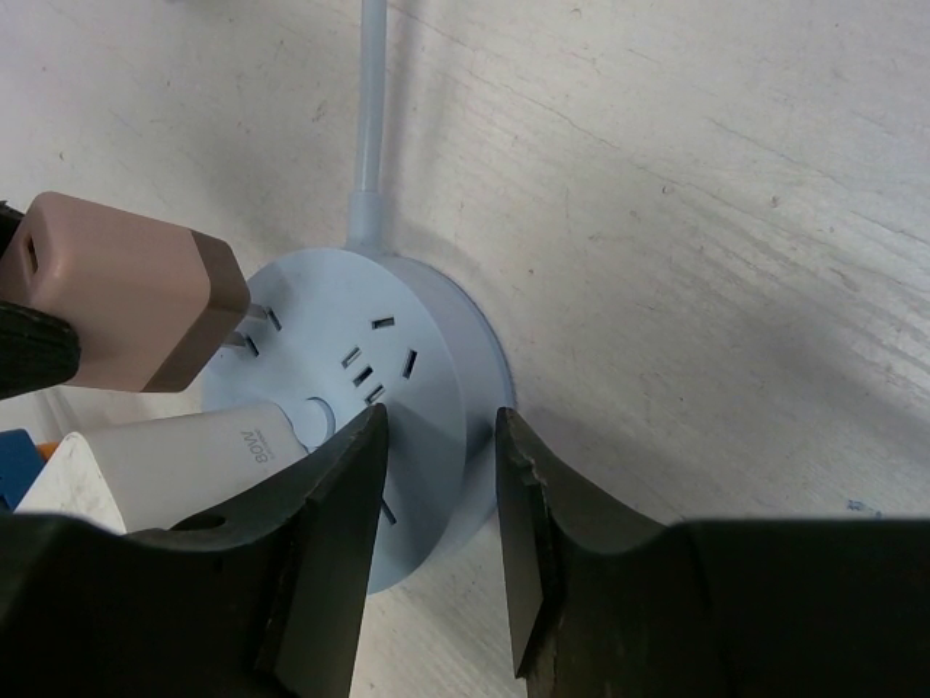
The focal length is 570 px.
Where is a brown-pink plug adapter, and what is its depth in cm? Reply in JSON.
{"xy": [150, 291], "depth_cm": 12.3}
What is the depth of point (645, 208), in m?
0.14
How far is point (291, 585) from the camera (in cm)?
6.7
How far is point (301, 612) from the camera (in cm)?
7.1
